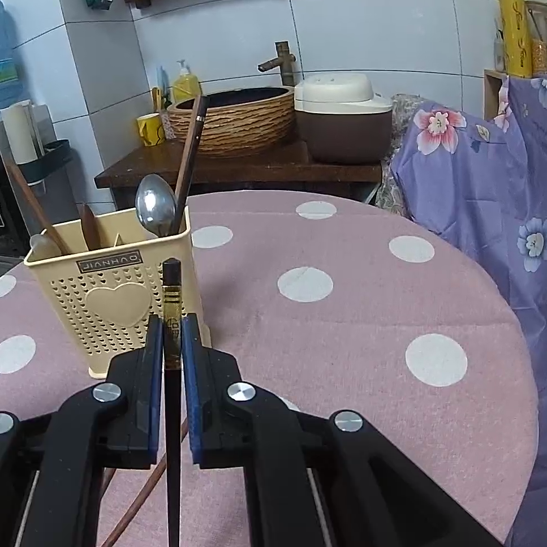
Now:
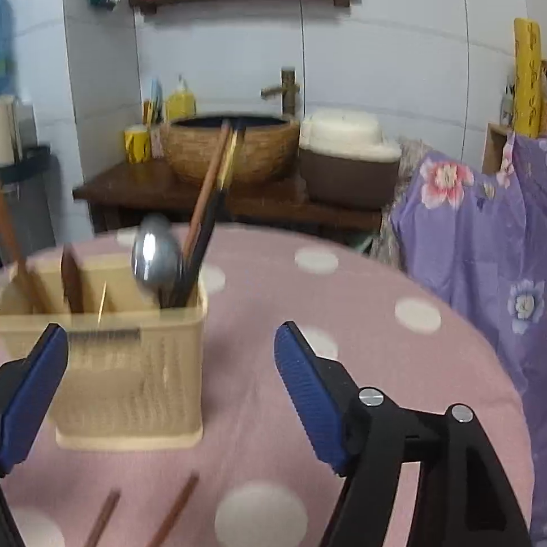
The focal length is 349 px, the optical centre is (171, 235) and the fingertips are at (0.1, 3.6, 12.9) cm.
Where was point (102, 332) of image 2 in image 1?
[111, 255]
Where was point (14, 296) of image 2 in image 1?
[45, 243]
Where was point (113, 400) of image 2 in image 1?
[131, 327]
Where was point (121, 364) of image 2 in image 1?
[129, 282]
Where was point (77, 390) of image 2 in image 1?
[99, 319]
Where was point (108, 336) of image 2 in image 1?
[117, 258]
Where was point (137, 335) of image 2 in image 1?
[138, 255]
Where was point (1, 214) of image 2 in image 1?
[29, 199]
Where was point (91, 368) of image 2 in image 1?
[106, 288]
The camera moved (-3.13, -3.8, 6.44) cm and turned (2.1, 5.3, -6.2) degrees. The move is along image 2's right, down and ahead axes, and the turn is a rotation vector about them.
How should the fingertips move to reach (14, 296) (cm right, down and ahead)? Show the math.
Same point in image 1: (45, 243)
Lens distortion: too large to triangulate
Depth ≈ 23.2 cm
Right of the camera ≈ -11.4 cm
Down from the camera ≈ 4.4 cm
From the fingertips = (right, down, depth) - fingertips = (-11.4, 4.4, 23.2) - (0.1, 3.6, 12.9) = (-11.5, 0.8, 10.3) cm
Is that point where the fingertips would close? no
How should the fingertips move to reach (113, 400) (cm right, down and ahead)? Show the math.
Same point in image 1: (131, 327)
Lens distortion: too large to triangulate
Depth ≈ 22.9 cm
Right of the camera ≈ -4.1 cm
Down from the camera ≈ 11.9 cm
From the fingertips = (right, down, depth) - fingertips = (-4.1, 11.9, 22.9) - (0.1, 3.6, 12.9) = (-4.2, 8.3, 10.0) cm
Is that point where the fingertips would close? no
